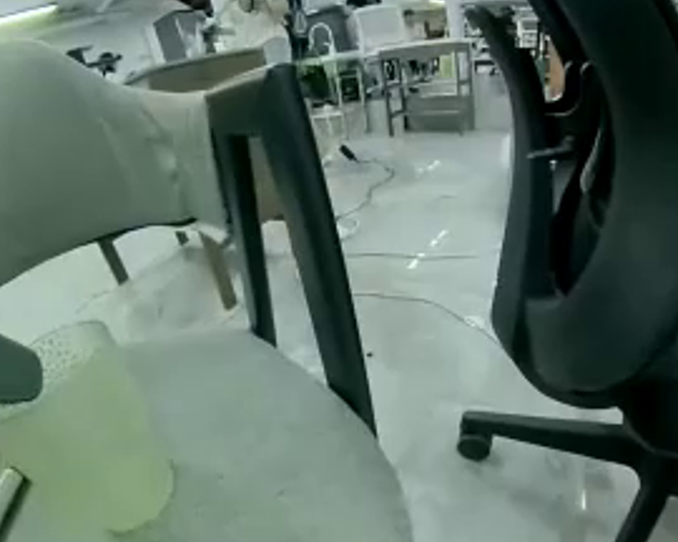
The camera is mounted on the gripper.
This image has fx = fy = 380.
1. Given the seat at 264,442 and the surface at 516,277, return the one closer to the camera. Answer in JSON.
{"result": "seat at 264,442"}
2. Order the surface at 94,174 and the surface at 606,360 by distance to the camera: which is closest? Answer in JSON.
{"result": "surface at 606,360"}
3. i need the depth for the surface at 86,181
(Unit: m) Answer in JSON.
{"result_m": 0.354}
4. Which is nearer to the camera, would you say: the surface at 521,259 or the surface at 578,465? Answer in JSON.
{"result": "surface at 521,259"}
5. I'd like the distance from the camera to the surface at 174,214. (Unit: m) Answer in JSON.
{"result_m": 0.361}
